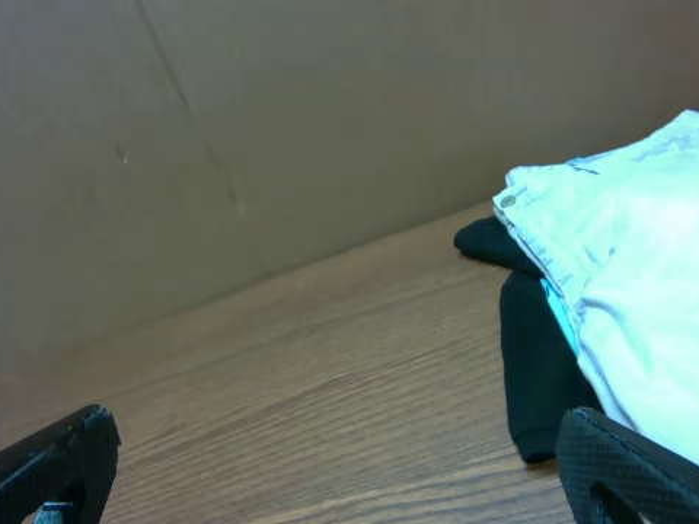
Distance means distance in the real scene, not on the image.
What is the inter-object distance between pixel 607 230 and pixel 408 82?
29.2 centimetres

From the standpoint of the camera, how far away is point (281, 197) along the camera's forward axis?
0.608 meters

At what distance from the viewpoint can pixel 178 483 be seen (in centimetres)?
36.7

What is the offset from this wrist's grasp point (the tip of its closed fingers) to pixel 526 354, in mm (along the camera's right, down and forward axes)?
(130, 32, 249)

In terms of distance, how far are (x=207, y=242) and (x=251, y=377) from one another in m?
0.236

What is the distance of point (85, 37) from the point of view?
49.4 cm

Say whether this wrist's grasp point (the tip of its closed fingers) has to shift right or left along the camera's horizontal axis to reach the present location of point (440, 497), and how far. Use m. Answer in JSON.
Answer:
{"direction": "right", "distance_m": 0.057}

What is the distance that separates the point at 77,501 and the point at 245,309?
1.715 feet

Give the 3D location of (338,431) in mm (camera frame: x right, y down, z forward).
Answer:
(-8, 128, 357)

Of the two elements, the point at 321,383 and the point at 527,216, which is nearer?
the point at 321,383

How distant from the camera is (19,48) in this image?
49.2 cm

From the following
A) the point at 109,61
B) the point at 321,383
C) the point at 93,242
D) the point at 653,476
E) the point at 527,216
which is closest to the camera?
the point at 653,476

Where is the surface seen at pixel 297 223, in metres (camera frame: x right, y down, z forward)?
(-0.069, -0.051, 0.628)

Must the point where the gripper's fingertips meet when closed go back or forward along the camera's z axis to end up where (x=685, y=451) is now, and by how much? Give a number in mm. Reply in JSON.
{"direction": "forward", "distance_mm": 127}

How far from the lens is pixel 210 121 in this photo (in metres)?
0.552

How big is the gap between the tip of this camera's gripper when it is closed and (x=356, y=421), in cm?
27.9

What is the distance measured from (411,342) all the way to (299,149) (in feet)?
0.947

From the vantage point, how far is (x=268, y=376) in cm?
45.4

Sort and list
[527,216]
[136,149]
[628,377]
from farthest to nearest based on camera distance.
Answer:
1. [136,149]
2. [527,216]
3. [628,377]

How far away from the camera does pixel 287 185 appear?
60.2 centimetres

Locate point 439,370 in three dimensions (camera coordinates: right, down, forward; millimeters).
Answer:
(71, 86, 377)

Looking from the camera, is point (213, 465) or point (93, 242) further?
point (93, 242)

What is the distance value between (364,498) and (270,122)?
0.423 meters

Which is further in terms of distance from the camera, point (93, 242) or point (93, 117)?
point (93, 242)

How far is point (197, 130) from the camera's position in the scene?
556mm

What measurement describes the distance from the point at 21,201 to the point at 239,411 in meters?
0.404

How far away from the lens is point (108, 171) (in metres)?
0.567
